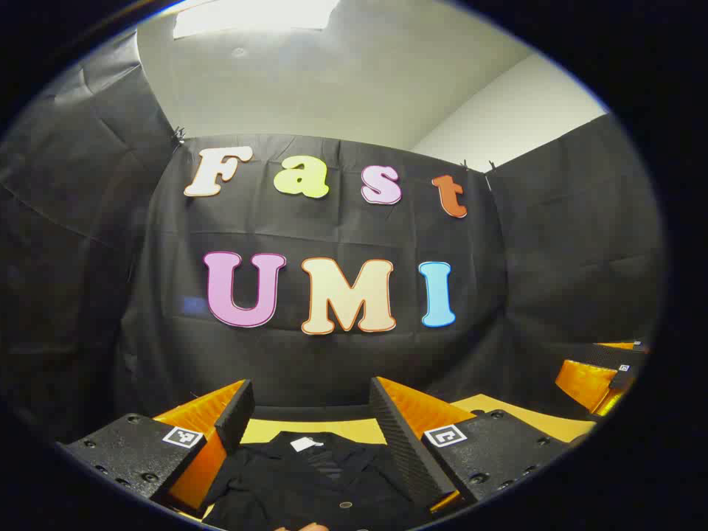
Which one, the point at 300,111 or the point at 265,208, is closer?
the point at 265,208

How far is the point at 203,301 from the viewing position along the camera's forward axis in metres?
0.680

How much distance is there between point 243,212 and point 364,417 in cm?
99.0

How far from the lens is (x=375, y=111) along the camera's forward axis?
1.667 m

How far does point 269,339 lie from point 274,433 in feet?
1.169

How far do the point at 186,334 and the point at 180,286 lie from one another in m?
0.204

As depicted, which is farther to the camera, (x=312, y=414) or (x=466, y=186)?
(x=466, y=186)

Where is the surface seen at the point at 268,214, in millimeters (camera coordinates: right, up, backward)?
(-310, 217, -797)

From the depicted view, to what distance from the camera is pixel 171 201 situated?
730 millimetres

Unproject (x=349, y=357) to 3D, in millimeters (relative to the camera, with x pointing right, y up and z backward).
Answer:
(-4, -354, -742)

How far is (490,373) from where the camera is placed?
71.7 cm

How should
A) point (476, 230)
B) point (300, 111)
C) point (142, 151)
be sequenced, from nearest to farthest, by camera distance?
point (142, 151), point (476, 230), point (300, 111)

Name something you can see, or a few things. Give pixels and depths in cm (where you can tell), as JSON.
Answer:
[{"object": "white label", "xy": [304, 444], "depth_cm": 39.6}, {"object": "black garment", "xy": [299, 487]}, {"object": "wooden table", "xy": [336, 427], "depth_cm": 52.0}, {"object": "black cloth wall", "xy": [321, 346], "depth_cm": 73.0}]

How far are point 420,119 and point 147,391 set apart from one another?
2820mm

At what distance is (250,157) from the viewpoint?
2.808ft

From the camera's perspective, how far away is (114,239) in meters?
0.467

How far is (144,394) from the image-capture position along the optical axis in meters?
0.488

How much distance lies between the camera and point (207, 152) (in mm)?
822
